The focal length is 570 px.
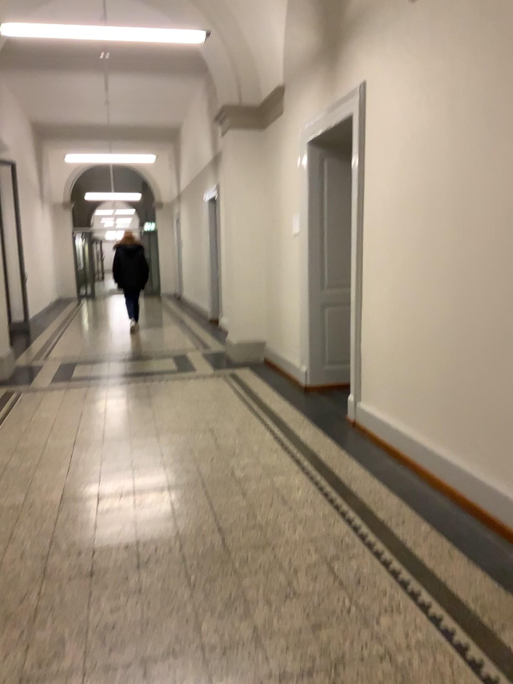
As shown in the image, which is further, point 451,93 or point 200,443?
point 200,443

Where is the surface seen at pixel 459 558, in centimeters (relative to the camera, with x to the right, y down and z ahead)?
(89, 98, 248)

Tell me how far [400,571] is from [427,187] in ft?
6.72

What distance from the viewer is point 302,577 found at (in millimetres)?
2373

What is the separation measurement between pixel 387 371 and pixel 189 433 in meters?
1.49

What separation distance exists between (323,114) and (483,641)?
3882mm

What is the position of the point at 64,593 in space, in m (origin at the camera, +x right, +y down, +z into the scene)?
(-0.78, 1.05, 2.31)

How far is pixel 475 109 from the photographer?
2.80m

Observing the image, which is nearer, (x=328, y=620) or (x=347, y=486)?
(x=328, y=620)

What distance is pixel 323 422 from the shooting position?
4391 mm

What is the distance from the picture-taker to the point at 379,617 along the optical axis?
208 cm

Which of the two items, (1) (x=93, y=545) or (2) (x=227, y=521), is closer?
(1) (x=93, y=545)

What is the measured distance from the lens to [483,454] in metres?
2.87

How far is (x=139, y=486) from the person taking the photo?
3.34 meters

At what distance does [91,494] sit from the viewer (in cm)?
326

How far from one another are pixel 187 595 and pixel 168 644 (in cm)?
28

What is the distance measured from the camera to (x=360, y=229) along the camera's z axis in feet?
13.0

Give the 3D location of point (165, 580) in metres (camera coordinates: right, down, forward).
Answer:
(-0.38, 1.03, 2.38)

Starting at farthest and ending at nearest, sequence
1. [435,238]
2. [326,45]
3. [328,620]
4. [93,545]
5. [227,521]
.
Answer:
[326,45] → [435,238] → [227,521] → [93,545] → [328,620]

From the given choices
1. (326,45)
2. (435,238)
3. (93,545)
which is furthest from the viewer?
(326,45)

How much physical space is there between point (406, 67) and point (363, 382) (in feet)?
6.83

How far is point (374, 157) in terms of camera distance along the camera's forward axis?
3.83m

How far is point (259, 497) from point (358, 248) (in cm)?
186
